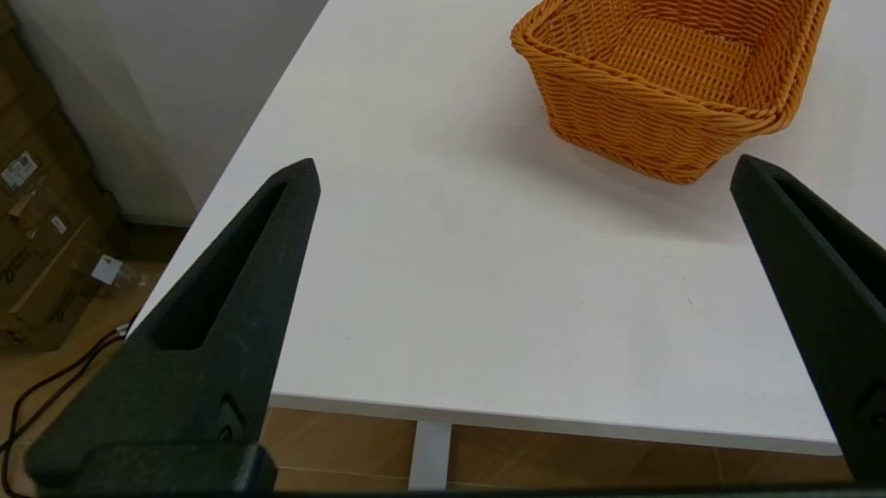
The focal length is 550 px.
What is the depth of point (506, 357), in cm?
30.6
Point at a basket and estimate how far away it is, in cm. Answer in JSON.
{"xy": [665, 43], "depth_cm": 53.8}
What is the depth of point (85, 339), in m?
1.062
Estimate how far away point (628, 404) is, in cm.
29.1
